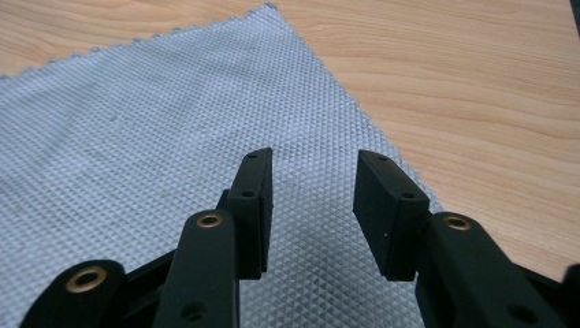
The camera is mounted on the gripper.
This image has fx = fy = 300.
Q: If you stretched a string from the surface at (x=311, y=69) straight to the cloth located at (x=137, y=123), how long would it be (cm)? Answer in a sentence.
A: Between the surface at (x=311, y=69) and the cloth located at (x=137, y=123), the distance is 10.6 cm.
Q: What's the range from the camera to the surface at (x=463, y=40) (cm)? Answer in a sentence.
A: The surface at (x=463, y=40) has a depth from the camera of 20.5 cm.
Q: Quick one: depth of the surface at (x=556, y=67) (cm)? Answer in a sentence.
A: In camera coordinates, the surface at (x=556, y=67) has a depth of 18.8 cm.
